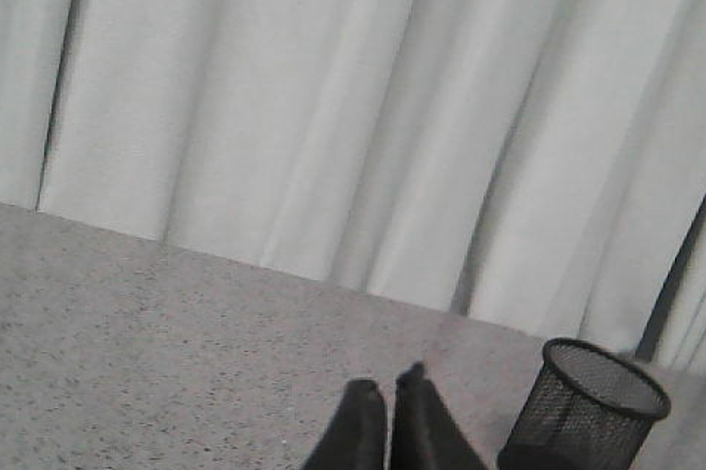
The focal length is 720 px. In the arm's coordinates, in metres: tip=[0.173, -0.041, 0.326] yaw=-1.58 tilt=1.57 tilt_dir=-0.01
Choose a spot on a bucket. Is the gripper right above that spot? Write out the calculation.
Bucket: at (584, 429)
Spot straight below the gripper: below the picture
Gap right in the picture ≈ 0.194 m
Gap up in the picture ≈ 0.294 m
Picture right, in the arm's axes = (cos(yaw), sin(yaw)) = (cos(-1.58), sin(-1.58)) = (-0.009, -1.000)
Picture up, in the arm's axes = (-sin(yaw), cos(yaw)) = (1.000, -0.009)
Move = gap right × picture right + gap up × picture up = 0.194 × (-0.009, -1.000) + 0.294 × (1.000, -0.009) = (0.292, -0.197) m
Target = tip + move = (0.173, -0.041) + (0.292, -0.197) = (0.465, -0.238) m
Distance to move = √(0.292² + (-0.197)²) = 0.352 m
Lined up (within 0.02 m)? 0.352 ≥ 0.02, so no
